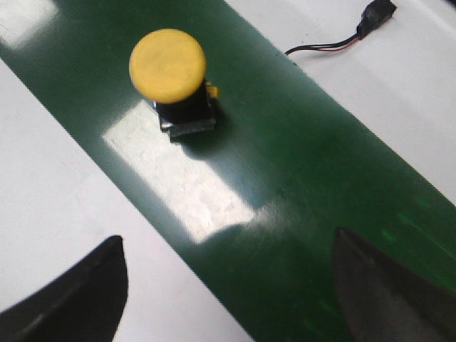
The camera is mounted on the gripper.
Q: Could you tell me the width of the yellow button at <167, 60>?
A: Approximately 3.4 cm.
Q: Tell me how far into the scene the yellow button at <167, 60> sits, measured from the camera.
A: Roughly 15.9 cm from the viewpoint.
